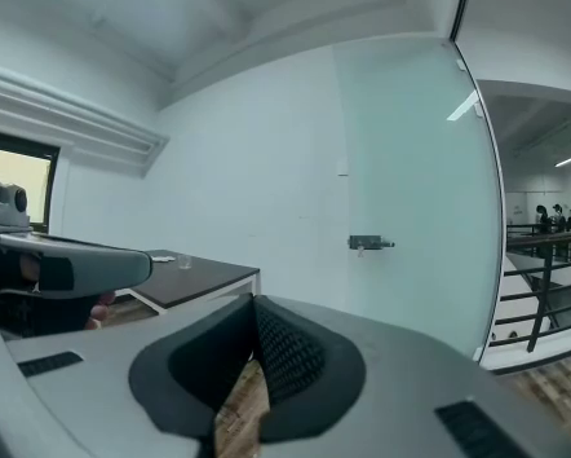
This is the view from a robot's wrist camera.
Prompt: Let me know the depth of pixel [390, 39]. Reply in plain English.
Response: Pixel [390, 39] sits 1051 millimeters from the camera.

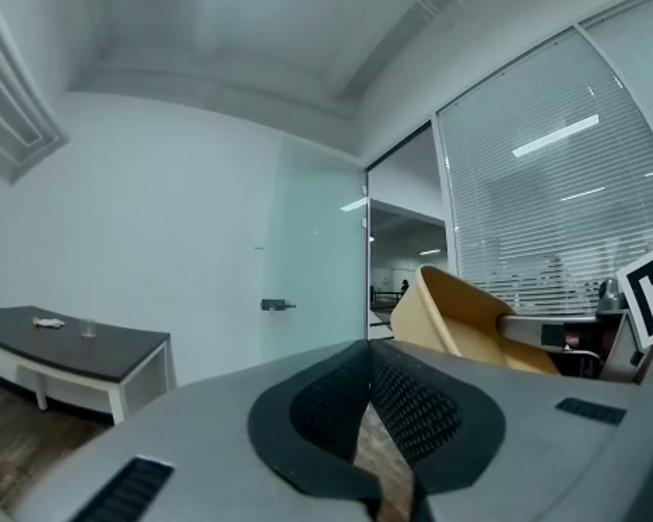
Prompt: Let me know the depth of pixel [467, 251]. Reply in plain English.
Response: Pixel [467, 251] sits 1092 millimeters from the camera.

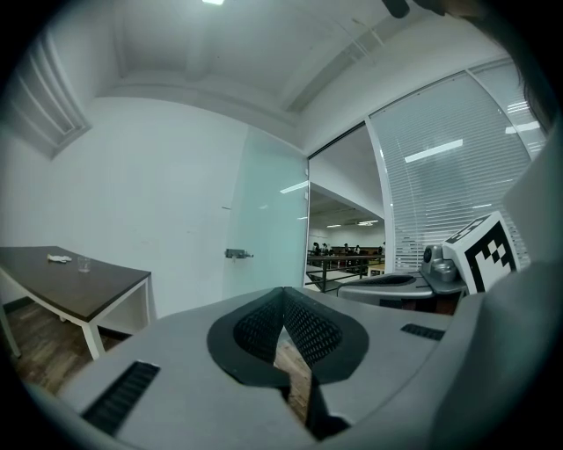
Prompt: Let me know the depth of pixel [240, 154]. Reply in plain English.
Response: Pixel [240, 154] sits 1421 millimeters from the camera.

